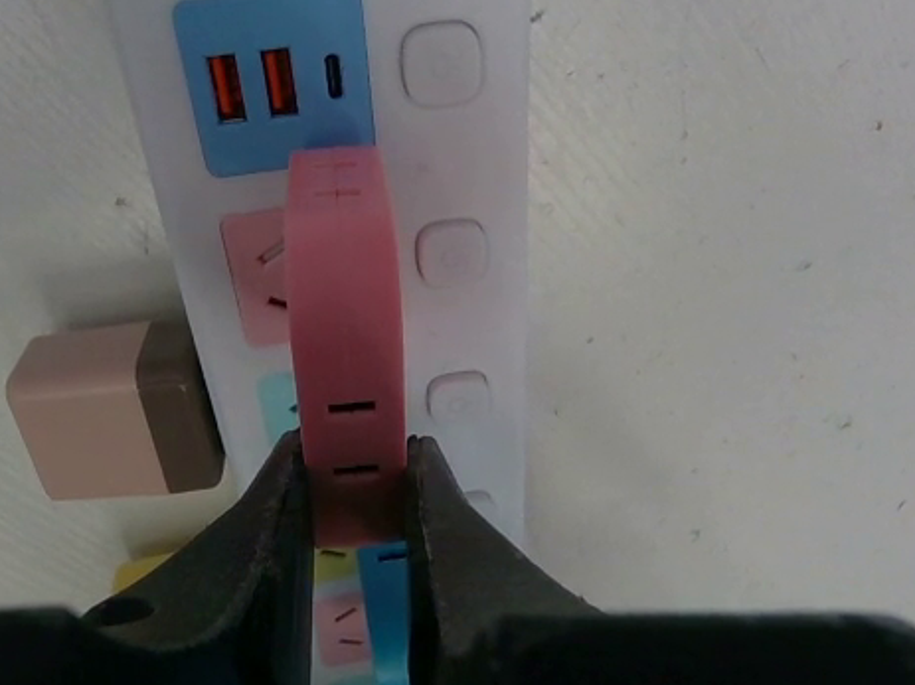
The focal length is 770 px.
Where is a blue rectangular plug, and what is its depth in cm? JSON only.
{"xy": [273, 60], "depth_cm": 13.3}
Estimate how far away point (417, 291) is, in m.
0.161
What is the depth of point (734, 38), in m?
0.204
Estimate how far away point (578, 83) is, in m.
0.202
